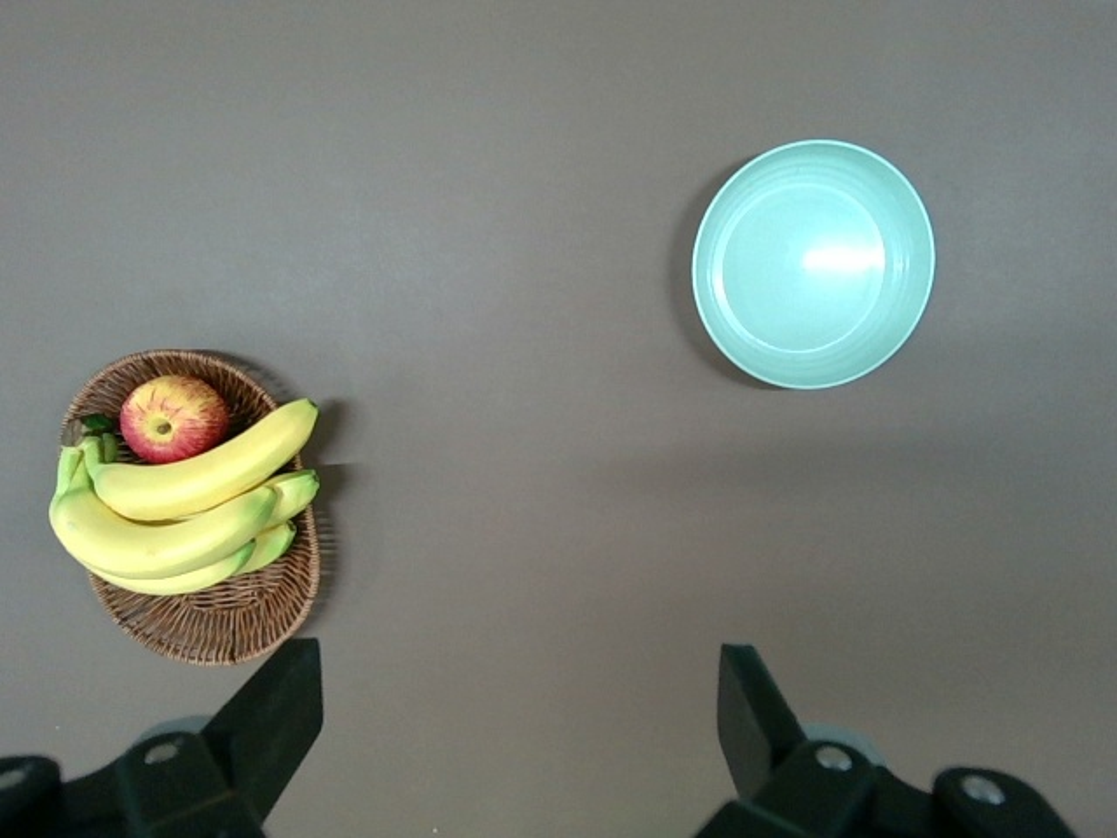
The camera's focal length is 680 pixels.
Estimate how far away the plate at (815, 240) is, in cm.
54.3
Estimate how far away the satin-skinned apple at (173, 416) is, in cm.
52.6
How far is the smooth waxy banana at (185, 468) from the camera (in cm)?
49.7
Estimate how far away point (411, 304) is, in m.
0.574
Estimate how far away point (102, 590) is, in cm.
58.3
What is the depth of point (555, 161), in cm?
55.6
